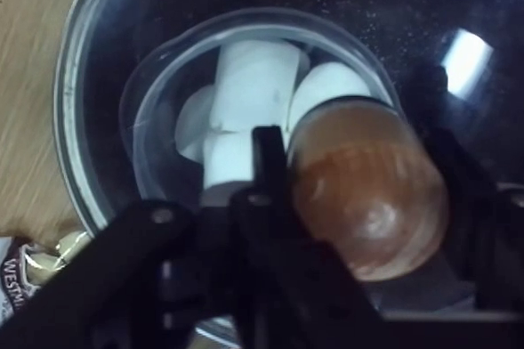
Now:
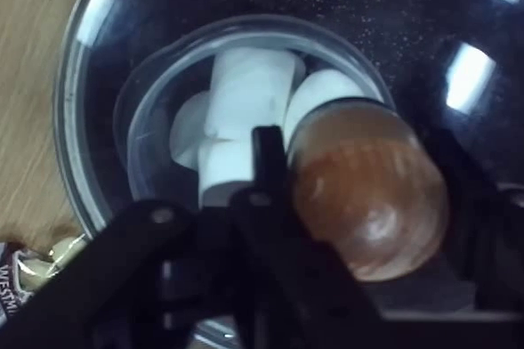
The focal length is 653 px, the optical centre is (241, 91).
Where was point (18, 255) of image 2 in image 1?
[25, 249]
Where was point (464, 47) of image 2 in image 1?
[467, 39]
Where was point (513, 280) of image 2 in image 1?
on the gripper
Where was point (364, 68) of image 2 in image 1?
[369, 61]
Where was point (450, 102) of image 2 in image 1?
[453, 96]
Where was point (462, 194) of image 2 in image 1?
on the gripper
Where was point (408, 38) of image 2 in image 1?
[412, 31]
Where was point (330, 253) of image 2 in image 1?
on the gripper
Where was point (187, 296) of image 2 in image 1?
on the gripper
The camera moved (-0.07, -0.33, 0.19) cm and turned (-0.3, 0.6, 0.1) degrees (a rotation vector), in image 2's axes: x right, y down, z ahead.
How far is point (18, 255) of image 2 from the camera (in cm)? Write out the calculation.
Match in image 1: (25, 249)
Lens distortion: small
Corrected for the turn = (25, 249) rotated by (0.3, -0.6, -0.1) degrees = (18, 246)
Disparity in y = 246 − 255 = -9 px, too small to triangulate
Depth ≈ 29.5 cm
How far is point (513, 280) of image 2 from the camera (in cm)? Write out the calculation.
Match in image 1: it moves with the camera, so can't triangulate
Depth ≈ 10.6 cm
